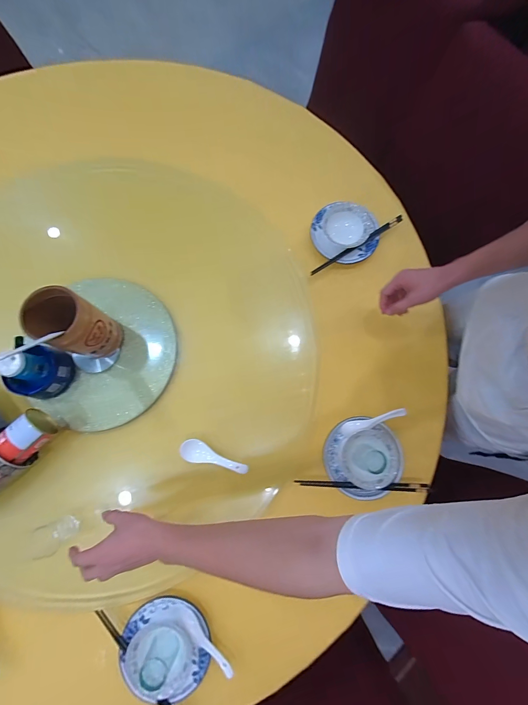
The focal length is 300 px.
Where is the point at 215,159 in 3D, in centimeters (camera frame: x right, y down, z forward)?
(-12.3, -49.1, 77.5)

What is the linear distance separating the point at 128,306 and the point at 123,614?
614 millimetres

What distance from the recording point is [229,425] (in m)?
0.676

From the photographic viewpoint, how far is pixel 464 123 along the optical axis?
2.674 ft

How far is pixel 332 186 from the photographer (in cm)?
82.7

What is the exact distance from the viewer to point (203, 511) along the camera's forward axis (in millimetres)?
621

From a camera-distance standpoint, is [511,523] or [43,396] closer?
[511,523]

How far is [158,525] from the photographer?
0.432m

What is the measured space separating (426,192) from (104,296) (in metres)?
0.966

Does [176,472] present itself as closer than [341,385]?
Yes

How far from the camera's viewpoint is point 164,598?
59.4 centimetres

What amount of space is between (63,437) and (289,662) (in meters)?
0.640

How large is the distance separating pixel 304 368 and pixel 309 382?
0.036 meters

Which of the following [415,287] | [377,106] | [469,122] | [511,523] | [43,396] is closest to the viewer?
[511,523]

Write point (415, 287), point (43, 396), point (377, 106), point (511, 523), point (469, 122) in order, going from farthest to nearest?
1. point (377, 106)
2. point (469, 122)
3. point (43, 396)
4. point (415, 287)
5. point (511, 523)

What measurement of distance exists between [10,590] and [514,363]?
3.352 feet

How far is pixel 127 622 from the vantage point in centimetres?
57.2

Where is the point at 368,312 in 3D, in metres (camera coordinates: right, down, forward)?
(0.248, -0.095, 0.722)

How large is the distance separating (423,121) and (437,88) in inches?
2.71

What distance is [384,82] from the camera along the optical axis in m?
1.228

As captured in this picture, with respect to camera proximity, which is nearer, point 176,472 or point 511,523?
point 511,523

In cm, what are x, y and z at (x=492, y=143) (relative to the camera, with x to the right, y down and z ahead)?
(62.5, -57.2, 83.1)

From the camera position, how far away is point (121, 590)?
0.598 m
